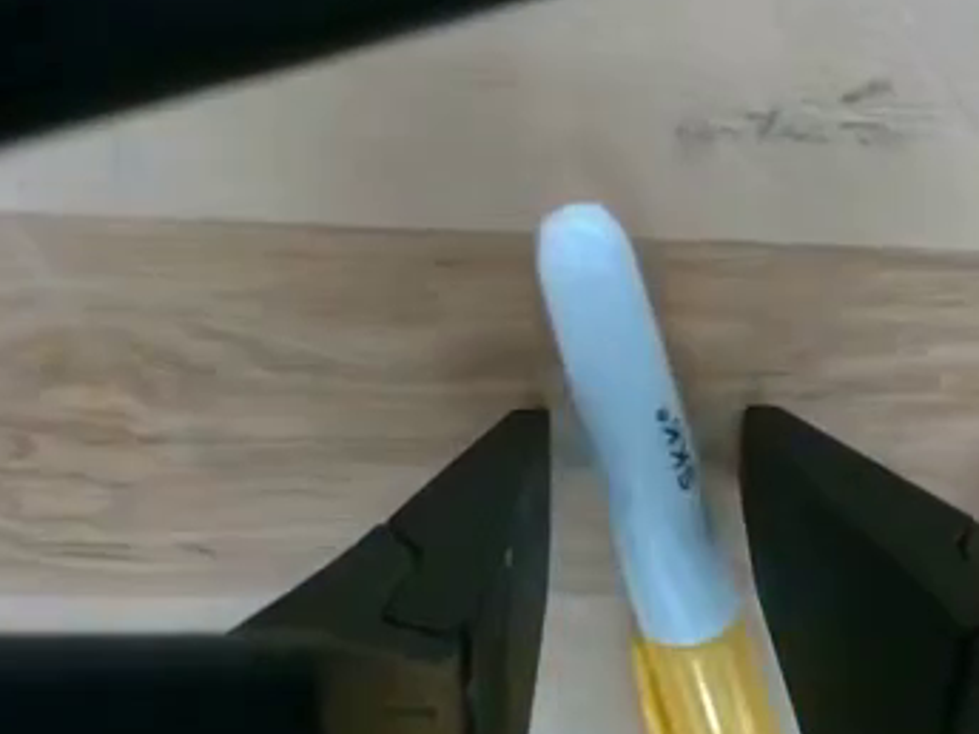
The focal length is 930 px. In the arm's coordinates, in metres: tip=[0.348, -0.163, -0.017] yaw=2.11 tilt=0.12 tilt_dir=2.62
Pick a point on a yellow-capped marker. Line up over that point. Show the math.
Yellow-capped marker: pixel (633, 456)
Where the gripper would land: (654, 453)
Offset right in the image ≈ -0.004 m
Offset up in the image ≈ 0.005 m
Image right, in the arm's axes = (cos(yaw), sin(yaw)) = (cos(2.11), sin(2.11)) = (-0.513, 0.858)
Image up, in the arm's axes = (-sin(yaw), cos(yaw)) = (-0.858, -0.513)
Move = offset right × image right + offset up × image up = -0.004 × (-0.513, 0.858) + 0.005 × (-0.858, -0.513) = (-0.002, -0.006) m
Goal = tip + move = (0.348, -0.163) + (-0.002, -0.006) = (0.346, -0.169) m
Distance to move = √((-0.002)² + (-0.006)²) = 0.006 m
Lined up before the move (within 0.02 m)? 0.006 < 0.02, so yes
